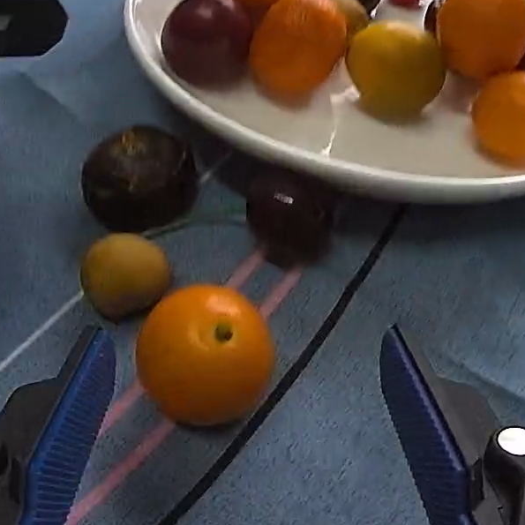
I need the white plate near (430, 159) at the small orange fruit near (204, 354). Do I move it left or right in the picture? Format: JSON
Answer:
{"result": "left"}
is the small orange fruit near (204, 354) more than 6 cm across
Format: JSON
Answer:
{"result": false}
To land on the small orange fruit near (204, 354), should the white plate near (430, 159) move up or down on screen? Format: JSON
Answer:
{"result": "down"}
